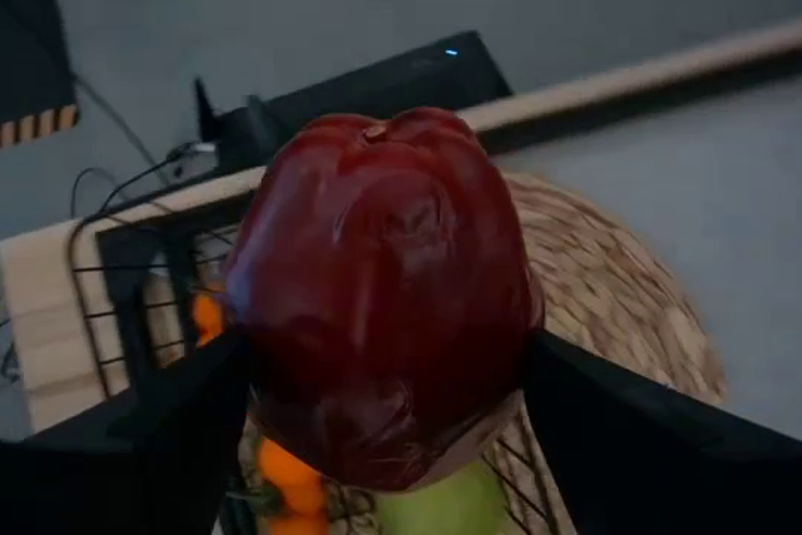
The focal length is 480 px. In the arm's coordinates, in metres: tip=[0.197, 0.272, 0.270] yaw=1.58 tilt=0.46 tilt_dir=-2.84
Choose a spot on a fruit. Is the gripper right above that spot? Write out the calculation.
Fruit: at (385, 297)
Going straight down, the gripper lands at: (392, 355)
Error right in the image: about 0.000 m
Error up in the image: about 0.013 m
Image right, in the arm's axes = (cos(yaw), sin(yaw)) = (cos(1.58), sin(1.58)) = (-0.009, 1.000)
Image up, in the arm's axes = (-sin(yaw), cos(yaw)) = (-1.000, -0.009)
Move = error right * image right + error up * image up = 0.000 * (-0.009, 1.000) + 0.013 * (-1.000, -0.009) = (-0.013, 0.000) m
Target = tip + move = (0.197, 0.272) + (-0.013, 0.000) = (0.184, 0.272) m
Length of the move = sqrt((-0.013)^2 + 0.000^2) = 0.013 m
Lined up (within 0.02 m)? 0.013 < 0.02, so yes
